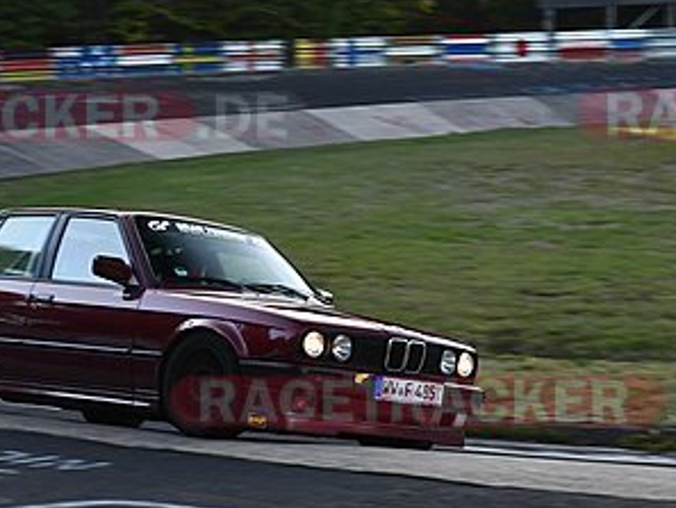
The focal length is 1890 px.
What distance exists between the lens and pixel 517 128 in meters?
37.4

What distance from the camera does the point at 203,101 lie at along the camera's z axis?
3988 centimetres

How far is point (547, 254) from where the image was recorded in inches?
837

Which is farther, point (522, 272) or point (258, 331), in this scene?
point (522, 272)

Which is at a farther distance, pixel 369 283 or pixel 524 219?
pixel 524 219

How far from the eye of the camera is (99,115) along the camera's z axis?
1468 inches

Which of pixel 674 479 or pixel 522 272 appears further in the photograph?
pixel 522 272

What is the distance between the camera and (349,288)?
1889 centimetres

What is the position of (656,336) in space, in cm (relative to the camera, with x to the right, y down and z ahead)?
(272, 70, 1604)

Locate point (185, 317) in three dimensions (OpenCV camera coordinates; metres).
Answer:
(-0.88, 0.37, 11.05)

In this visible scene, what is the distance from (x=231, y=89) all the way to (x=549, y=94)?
23.5 ft

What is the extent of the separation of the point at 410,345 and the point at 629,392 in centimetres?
307

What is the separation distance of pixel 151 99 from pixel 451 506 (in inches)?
1263

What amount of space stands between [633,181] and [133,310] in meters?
17.5

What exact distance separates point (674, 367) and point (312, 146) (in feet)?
70.1

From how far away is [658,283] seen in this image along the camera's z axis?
62.2 ft

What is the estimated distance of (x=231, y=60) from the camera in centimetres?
4676

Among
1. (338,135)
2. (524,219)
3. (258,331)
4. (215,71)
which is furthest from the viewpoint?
(215,71)

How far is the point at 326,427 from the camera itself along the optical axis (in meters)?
10.8

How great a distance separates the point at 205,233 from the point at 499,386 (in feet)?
9.66

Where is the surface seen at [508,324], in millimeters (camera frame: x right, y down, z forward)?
(1521, 629, 16792)

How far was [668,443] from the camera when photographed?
12.1 m

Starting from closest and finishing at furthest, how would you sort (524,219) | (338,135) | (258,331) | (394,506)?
(394,506), (258,331), (524,219), (338,135)
